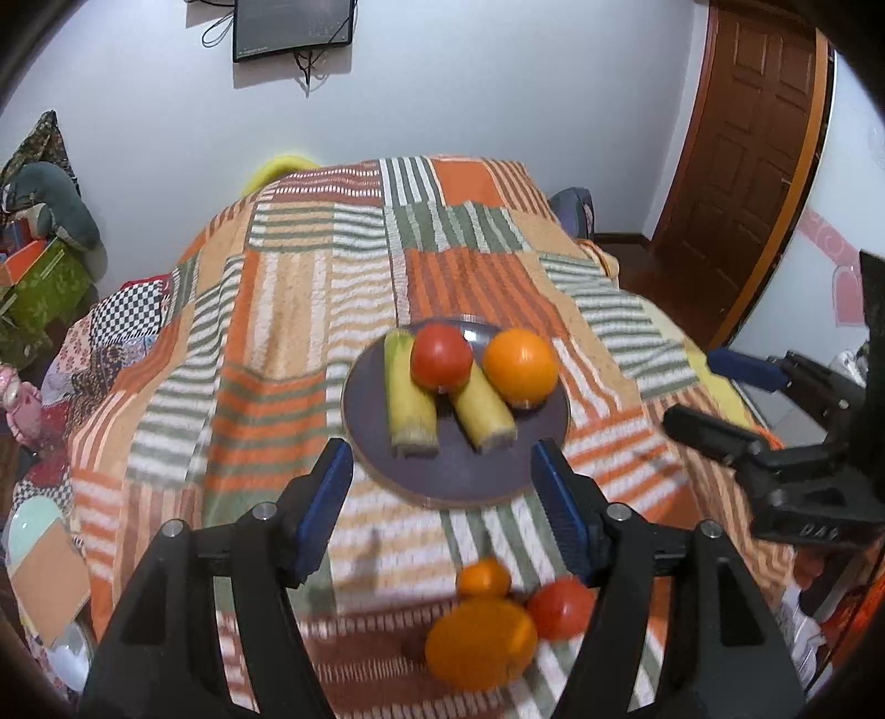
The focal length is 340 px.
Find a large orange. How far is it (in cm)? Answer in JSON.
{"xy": [520, 366], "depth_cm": 26.2}
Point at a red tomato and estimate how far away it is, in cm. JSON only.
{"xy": [441, 357], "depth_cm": 24.5}
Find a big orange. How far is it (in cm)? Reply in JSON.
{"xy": [482, 645], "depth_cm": 12.5}
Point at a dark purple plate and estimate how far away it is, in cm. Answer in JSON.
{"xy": [459, 482], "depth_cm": 24.2}
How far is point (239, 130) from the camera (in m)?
0.832
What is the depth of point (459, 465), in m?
0.256
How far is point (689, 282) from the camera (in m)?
1.689
